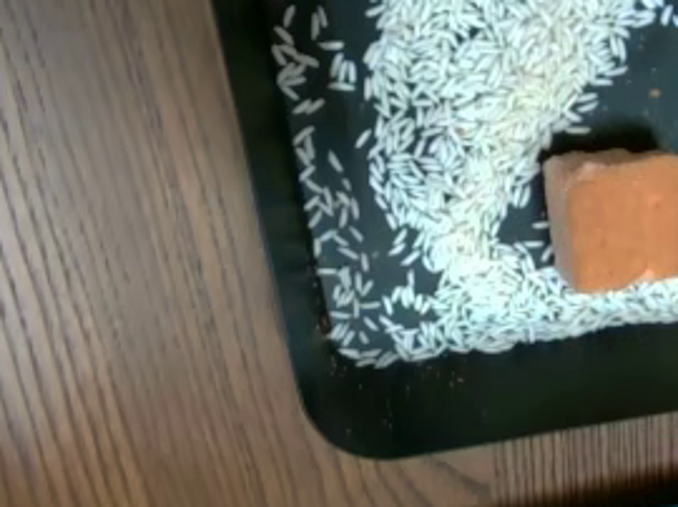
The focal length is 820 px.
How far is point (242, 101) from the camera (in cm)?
22.6
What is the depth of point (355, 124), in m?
0.234
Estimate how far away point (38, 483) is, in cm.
28.3
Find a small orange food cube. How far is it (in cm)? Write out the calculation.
Pixel: (618, 194)
Endpoints: (620, 151), (620, 287)
Apparent size = 287 - 151 = 136 px
Real size ≈ 3.8 cm
Distance = focal length * real size / apparent size = 820 * 3.8 / 136 = 22.9 cm
